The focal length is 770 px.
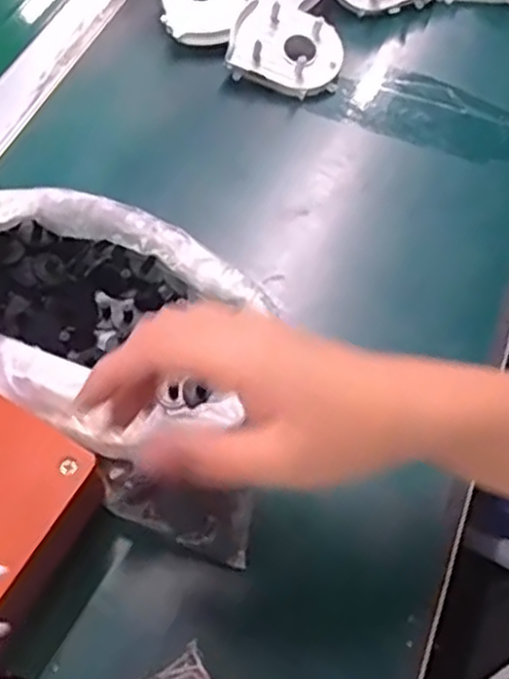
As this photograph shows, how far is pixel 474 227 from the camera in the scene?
0.51 metres

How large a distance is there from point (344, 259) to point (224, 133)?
13.1 centimetres

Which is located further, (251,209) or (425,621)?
(251,209)

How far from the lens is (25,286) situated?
44.6 cm

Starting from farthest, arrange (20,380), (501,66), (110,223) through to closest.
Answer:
(501,66), (110,223), (20,380)

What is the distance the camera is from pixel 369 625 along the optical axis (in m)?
0.39

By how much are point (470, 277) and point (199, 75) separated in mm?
243

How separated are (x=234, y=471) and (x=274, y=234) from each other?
0.24 m

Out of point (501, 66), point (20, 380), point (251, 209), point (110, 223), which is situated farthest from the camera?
point (501, 66)

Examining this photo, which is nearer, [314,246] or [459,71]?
[314,246]

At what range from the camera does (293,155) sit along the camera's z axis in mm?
527

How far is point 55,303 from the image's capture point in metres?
0.44

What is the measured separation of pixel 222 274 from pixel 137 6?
0.27m

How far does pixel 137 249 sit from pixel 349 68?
231mm

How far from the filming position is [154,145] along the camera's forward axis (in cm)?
52.8

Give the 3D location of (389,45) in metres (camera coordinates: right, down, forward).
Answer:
(0.105, -0.229, 0.582)

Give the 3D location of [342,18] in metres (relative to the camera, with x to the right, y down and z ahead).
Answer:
(0.068, -0.249, 0.578)

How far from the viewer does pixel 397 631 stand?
0.38 meters

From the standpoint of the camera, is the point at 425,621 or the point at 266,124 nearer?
the point at 425,621

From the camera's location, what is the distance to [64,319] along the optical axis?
0.44 meters

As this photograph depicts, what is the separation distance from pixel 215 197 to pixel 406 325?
0.497ft

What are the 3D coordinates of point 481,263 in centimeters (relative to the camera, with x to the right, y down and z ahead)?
(14.4, -4.9, 49.5)

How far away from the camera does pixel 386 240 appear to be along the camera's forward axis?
500 millimetres
